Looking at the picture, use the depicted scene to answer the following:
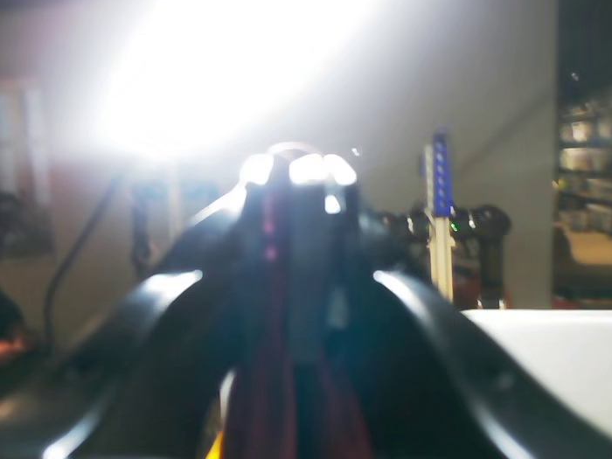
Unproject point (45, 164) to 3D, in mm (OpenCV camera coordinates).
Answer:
(-1422, -353, 2532)

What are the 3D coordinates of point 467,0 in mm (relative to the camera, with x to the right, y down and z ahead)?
(737, -1050, 2176)

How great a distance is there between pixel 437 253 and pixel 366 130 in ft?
3.765

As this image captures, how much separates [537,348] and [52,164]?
8.589ft

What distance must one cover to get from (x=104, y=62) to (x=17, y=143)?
672mm

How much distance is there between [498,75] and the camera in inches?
86.23

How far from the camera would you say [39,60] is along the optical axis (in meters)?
2.467

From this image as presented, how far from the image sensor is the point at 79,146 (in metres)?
2.504

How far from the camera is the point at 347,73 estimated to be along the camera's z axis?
216.8cm

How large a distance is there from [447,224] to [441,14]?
1.454 m

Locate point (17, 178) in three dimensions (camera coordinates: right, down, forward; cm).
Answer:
(-159.1, -28.0, 255.1)

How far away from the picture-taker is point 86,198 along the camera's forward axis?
99.22 inches

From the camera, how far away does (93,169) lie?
2.507m

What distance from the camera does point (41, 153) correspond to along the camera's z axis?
252.8cm

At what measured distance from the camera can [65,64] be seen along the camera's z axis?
2459 millimetres

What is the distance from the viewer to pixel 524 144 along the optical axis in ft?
7.201

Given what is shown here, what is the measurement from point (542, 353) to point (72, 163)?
2.542m

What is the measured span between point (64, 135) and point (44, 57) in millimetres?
429
